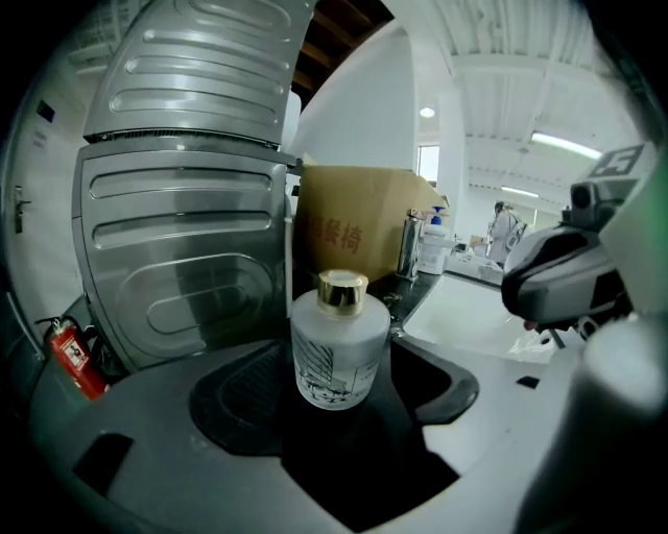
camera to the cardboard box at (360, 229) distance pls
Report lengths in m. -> approx. 0.470 metres
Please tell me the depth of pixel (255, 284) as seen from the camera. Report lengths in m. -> approx. 0.395 metres
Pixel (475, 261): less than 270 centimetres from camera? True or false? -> true
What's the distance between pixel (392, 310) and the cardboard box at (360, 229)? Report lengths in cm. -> approx. 29.4 centimetres
